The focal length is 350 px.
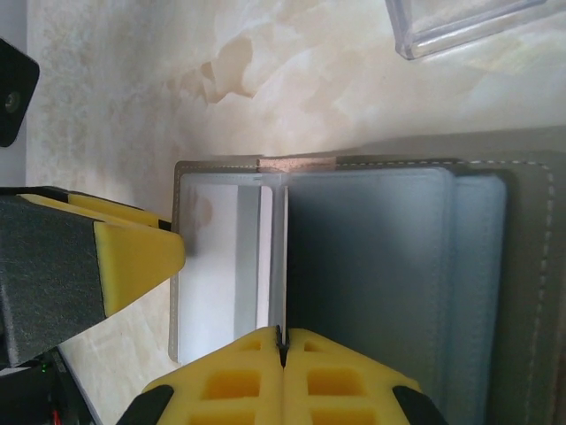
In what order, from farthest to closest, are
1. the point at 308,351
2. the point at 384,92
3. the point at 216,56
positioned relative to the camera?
the point at 216,56 → the point at 384,92 → the point at 308,351

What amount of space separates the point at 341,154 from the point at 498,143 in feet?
0.15

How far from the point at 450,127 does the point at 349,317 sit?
0.06 meters

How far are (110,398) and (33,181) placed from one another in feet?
1.20

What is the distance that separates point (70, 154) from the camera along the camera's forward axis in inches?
13.78

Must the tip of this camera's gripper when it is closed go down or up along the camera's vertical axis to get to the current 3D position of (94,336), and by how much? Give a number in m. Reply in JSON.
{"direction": "down", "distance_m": 0.072}

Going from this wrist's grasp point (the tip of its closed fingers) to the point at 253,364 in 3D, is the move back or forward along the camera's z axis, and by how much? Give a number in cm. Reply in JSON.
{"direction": "back", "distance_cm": 2.2}

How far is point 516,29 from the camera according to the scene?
79 mm

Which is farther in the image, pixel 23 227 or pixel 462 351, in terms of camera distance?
pixel 23 227

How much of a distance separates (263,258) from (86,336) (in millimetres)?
281

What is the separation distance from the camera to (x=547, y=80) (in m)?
0.07

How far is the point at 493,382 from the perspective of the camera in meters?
0.08

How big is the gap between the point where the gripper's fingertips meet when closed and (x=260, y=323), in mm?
40

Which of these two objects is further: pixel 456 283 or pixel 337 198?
pixel 337 198

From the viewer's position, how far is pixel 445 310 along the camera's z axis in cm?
8.3

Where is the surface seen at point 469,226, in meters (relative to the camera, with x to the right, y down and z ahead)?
(0.042, 0.002, 0.079)

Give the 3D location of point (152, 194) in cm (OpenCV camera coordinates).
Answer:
(-8.1, -1.4, 21.6)

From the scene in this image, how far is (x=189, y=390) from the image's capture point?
0.06m

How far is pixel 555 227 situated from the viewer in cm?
7.2

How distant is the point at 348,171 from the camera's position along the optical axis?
102 mm

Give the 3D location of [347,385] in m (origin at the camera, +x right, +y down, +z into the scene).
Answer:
(0.013, 0.034, 0.071)

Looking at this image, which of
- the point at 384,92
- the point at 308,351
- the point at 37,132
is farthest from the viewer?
the point at 37,132

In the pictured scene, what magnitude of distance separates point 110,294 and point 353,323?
8.8cm

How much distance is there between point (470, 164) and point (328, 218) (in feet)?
0.13

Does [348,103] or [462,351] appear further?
[348,103]

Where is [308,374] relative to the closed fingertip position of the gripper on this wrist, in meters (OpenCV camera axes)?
(0.004, -0.004, -0.025)

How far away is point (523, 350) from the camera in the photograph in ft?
0.25
